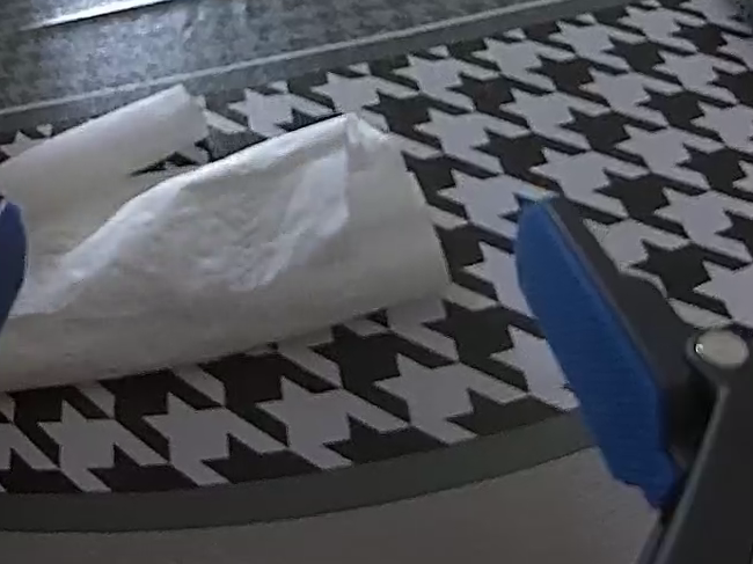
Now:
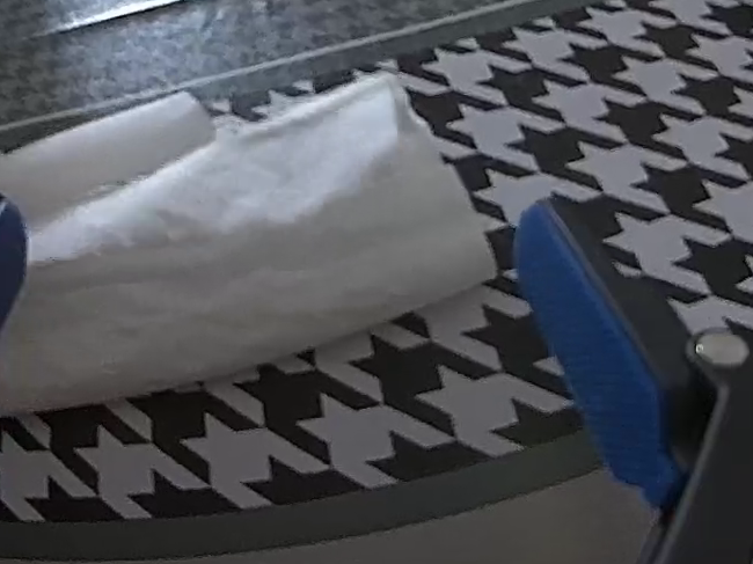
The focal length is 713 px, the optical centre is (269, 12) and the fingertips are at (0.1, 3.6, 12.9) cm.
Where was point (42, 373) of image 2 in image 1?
[12, 357]
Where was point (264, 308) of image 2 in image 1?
[229, 307]
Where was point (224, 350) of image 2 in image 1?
[186, 343]
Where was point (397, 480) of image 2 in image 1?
[353, 462]
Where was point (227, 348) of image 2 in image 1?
[190, 341]
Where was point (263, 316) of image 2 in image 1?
[227, 314]
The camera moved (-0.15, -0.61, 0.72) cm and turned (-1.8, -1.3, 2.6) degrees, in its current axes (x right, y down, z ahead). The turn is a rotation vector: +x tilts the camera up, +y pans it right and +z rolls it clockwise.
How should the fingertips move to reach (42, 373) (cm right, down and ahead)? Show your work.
In image 1: (12, 357)
Lens distortion: too large to triangulate
Depth ≈ 13.3 cm
Right of the camera ≈ -4.9 cm
Down from the camera ≈ 7.7 cm
From the fingertips = (right, down, depth) − fingertips = (-4.9, 7.7, 13.3) − (0.1, 3.6, 12.9) = (-5.0, 4.1, 0.4) cm
Would the fingertips close on that exact spot? no
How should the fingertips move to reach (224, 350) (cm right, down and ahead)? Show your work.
In image 1: (186, 343)
Lens distortion: too large to triangulate
Depth ≈ 13.2 cm
Right of the camera ≈ -0.9 cm
Down from the camera ≈ 6.8 cm
From the fingertips = (right, down, depth) − fingertips = (-0.9, 6.8, 13.2) − (0.1, 3.6, 12.9) = (-1.0, 3.2, 0.3) cm
Would the fingertips close on that exact spot? no
